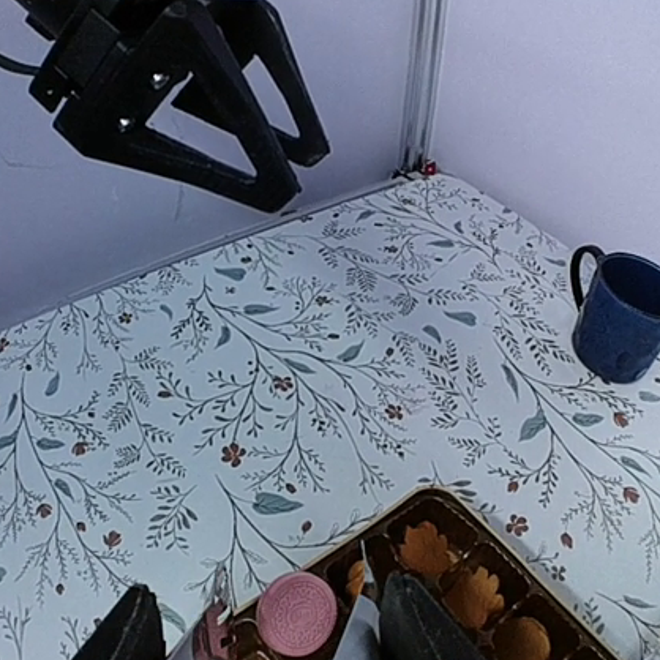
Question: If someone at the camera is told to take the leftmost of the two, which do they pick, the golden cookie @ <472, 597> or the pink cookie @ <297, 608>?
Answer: the pink cookie

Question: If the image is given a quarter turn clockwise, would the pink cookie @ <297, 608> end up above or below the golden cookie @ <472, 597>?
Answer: above

